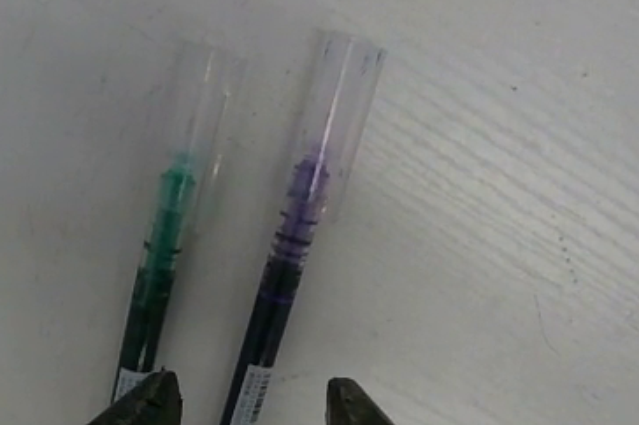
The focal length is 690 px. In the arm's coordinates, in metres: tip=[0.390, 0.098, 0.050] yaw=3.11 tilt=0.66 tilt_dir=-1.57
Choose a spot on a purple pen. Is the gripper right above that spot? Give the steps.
Purple pen: pixel (348, 67)
Going straight down, the gripper lands at: (258, 353)
Offset right in the image ~ 0.023 m
Offset up in the image ~ 0.071 m
Image right, in the arm's axes = (cos(yaw), sin(yaw)) = (cos(3.11), sin(3.11)) = (-1.000, 0.032)
Image up, in the arm's axes = (-sin(yaw), cos(yaw)) = (-0.032, -1.000)
Move = offset right * image right + offset up * image up = 0.023 * (-1.000, 0.032) + 0.071 * (-0.032, -1.000) = (-0.025, -0.070) m
New position = tip + move = (0.390, 0.098) + (-0.025, -0.070) = (0.365, 0.028) m
Distance to move = sqrt((-0.025)**2 + (-0.070)**2) = 0.074 m
Lined up (within 0.02 m)? 0.074 >= 0.02, so no
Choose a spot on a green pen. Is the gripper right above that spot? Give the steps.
Green pen: pixel (208, 76)
Going straight down, the gripper lands at: (258, 353)
Offset right in the image ~ -0.011 m
Offset up in the image ~ 0.069 m
Image right, in the arm's axes = (cos(yaw), sin(yaw)) = (cos(3.11), sin(3.11)) = (-1.000, 0.032)
Image up, in the arm's axes = (-sin(yaw), cos(yaw)) = (-0.032, -1.000)
Move = offset right * image right + offset up * image up = -0.011 * (-1.000, 0.032) + 0.069 * (-0.032, -1.000) = (0.009, -0.069) m
New position = tip + move = (0.390, 0.098) + (0.009, -0.069) = (0.399, 0.029) m
Distance to move = sqrt(0.009**2 + (-0.069)**2) = 0.070 m
Lined up (within 0.02 m)? 0.070 >= 0.02, so no
